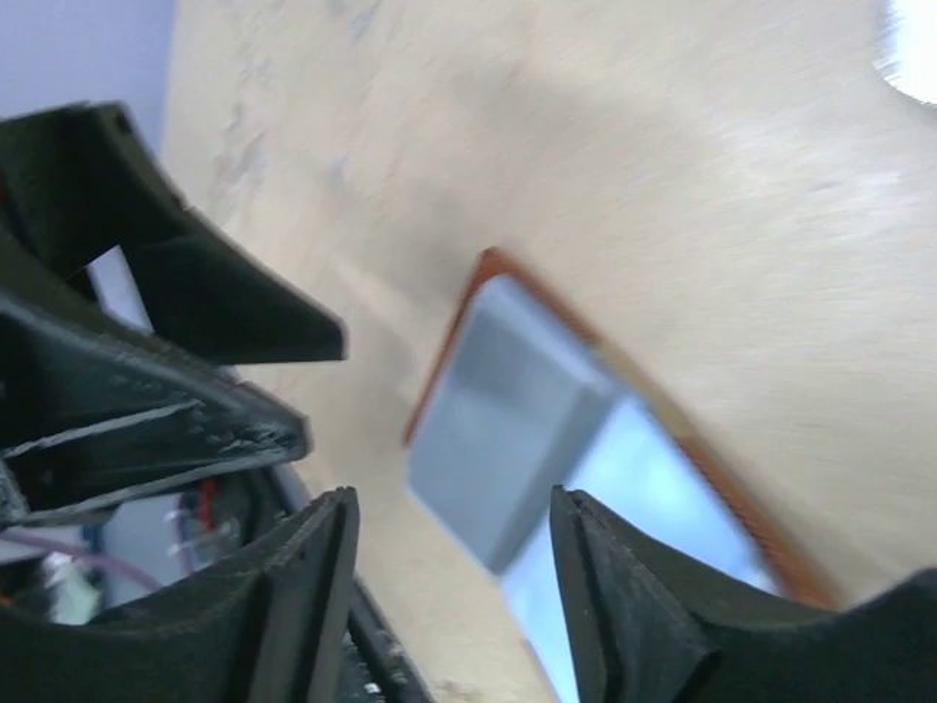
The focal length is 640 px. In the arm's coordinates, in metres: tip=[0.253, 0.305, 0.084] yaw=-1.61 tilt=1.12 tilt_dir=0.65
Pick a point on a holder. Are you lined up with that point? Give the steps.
Holder: pixel (448, 513)
Going straight down, the gripper lands at: (616, 445)
Error right in the image ≈ -0.078 m
Error up in the image ≈ -0.037 m
Image right, in the arm's axes = (cos(yaw), sin(yaw)) = (cos(-1.61), sin(-1.61)) = (-0.039, -0.999)
Image up, in the arm's axes = (-sin(yaw), cos(yaw)) = (0.999, -0.039)
Move = error right * image right + error up * image up = -0.078 * (-0.039, -0.999) + (-0.037) * (0.999, -0.039) = (-0.034, 0.079) m
Goal = tip + move = (0.253, 0.305) + (-0.034, 0.079) = (0.219, 0.384) m
Length of the move = sqrt((-0.034)^2 + 0.079^2) = 0.086 m
Lined up (within 0.02 m)? 0.086 >= 0.02, so no
